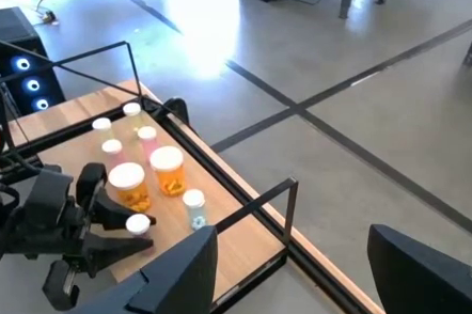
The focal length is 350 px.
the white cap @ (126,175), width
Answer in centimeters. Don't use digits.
five centimetres
